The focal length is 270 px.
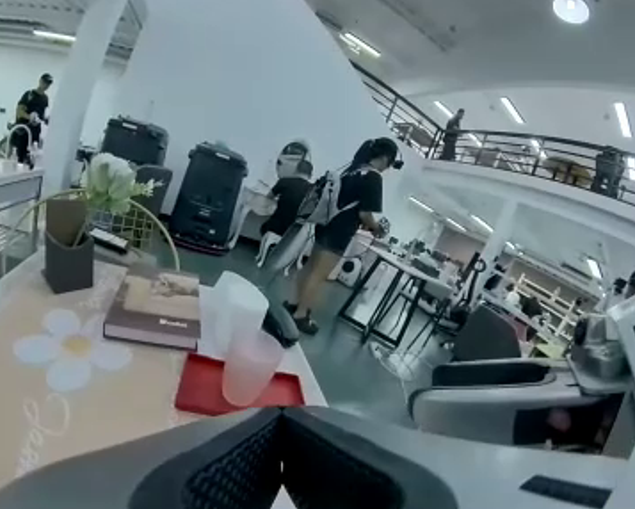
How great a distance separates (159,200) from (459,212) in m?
5.35

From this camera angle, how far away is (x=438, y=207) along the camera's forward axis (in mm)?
5622

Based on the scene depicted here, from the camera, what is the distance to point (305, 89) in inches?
124.65

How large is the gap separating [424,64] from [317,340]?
541.1cm

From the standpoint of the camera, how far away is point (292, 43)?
113.14 inches

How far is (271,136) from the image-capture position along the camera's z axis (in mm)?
3169

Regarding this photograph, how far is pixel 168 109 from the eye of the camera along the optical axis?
2478mm

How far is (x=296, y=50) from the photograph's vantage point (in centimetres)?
292.9

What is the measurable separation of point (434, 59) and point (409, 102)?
0.96 m

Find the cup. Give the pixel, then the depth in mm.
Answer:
(249, 363), 331 mm

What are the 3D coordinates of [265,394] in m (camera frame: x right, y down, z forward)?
(-0.077, 0.220, 0.381)

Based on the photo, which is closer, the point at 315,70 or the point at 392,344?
the point at 392,344

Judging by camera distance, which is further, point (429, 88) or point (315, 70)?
point (429, 88)

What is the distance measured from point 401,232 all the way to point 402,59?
11.009ft

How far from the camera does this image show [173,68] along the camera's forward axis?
2371mm

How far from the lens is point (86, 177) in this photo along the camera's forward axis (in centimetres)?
43.9

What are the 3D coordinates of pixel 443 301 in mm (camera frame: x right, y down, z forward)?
(1281, 457, 2601)

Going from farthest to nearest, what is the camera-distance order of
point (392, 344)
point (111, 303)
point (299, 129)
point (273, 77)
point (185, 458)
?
point (299, 129) > point (273, 77) > point (392, 344) > point (111, 303) > point (185, 458)
